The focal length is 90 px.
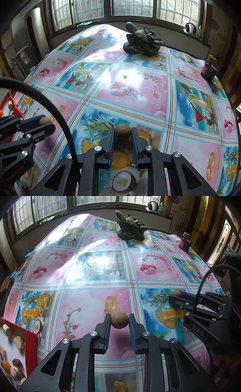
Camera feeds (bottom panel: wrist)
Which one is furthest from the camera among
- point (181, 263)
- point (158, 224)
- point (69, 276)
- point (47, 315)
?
point (158, 224)

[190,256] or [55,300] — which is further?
[190,256]

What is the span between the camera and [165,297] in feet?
0.57

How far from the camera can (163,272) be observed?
213mm

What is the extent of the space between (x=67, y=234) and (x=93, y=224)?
13.9 centimetres

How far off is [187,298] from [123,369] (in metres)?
0.16

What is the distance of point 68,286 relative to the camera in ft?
0.57

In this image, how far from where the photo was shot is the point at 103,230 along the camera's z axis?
0.33 metres

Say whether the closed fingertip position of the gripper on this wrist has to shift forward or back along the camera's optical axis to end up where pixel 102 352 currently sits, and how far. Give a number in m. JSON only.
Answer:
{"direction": "back", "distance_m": 0.064}

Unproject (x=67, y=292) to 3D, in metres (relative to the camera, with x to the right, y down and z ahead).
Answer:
(-0.103, -0.005, 0.166)

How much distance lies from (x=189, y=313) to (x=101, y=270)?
0.19m

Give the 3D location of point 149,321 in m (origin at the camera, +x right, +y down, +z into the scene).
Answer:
(0.051, 0.045, 0.143)

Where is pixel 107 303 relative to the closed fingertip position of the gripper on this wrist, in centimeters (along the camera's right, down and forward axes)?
(-2.0, -2.0, 2.8)

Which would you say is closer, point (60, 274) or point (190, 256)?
point (60, 274)

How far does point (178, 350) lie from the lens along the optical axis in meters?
0.05

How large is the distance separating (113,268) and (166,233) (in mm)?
549

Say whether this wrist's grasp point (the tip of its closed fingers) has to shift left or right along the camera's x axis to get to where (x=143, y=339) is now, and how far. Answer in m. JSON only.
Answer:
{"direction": "right", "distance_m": 0.021}

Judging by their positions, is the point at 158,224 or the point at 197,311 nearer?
the point at 197,311

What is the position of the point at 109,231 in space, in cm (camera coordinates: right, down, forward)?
(-4.3, -27.7, 34.2)

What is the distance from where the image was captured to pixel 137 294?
0.561ft

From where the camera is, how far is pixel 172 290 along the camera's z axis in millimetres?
184

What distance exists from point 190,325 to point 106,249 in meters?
0.28

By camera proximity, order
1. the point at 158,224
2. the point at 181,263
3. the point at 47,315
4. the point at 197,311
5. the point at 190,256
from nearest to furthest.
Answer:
the point at 197,311, the point at 47,315, the point at 181,263, the point at 190,256, the point at 158,224

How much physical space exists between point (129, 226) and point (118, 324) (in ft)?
1.16

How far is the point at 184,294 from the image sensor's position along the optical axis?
149 mm

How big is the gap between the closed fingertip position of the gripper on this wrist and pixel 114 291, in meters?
0.06

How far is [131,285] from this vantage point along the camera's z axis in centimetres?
18.2
